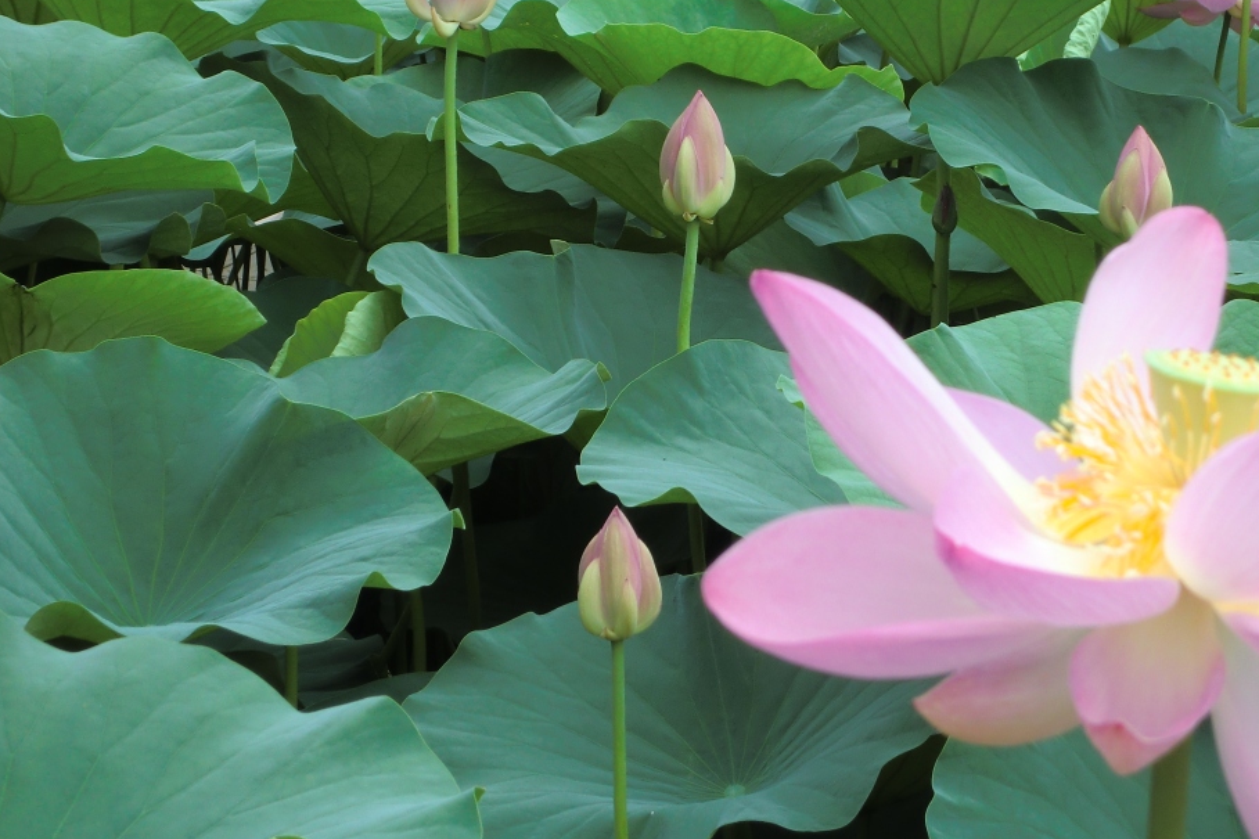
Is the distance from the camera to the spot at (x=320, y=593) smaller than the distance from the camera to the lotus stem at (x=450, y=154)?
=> Yep.
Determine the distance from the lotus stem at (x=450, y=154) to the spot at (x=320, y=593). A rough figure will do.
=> Estimated: 0.5 m.
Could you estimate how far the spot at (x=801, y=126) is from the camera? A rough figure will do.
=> Roughly 2.4 m.
